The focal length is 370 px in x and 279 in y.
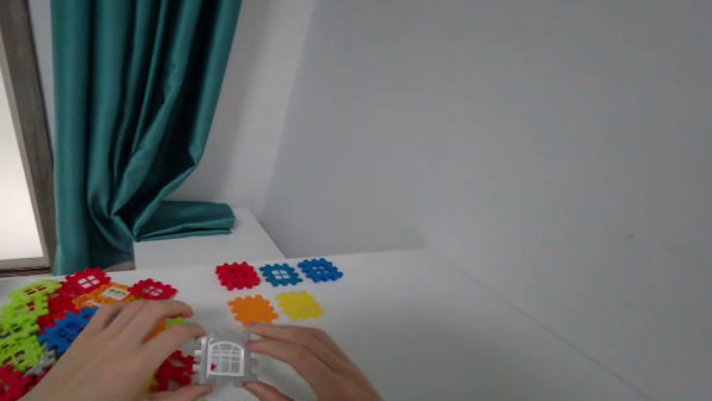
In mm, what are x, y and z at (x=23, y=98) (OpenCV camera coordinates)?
(-754, -327, 658)

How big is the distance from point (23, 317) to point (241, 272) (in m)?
0.28

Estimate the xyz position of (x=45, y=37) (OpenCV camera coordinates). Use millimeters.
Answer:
(-653, -491, 622)

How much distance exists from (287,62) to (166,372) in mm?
1010

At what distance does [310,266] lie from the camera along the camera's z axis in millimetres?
587

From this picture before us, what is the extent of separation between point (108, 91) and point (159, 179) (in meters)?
0.40

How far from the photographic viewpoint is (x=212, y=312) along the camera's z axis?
0.43 m

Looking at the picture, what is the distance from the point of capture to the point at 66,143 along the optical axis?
660 mm

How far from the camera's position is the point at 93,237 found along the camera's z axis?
958mm

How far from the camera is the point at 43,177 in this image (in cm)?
80.2

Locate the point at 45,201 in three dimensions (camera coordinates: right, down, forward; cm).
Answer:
(-87.3, 1.3, 85.6)

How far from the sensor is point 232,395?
0.35 meters

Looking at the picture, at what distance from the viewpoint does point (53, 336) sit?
0.30 metres

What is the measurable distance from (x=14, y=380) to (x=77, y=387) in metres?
0.13

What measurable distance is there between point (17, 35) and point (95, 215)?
0.62 m

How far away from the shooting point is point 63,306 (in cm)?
34.6

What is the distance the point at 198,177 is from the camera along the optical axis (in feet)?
3.54

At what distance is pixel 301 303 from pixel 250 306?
71mm
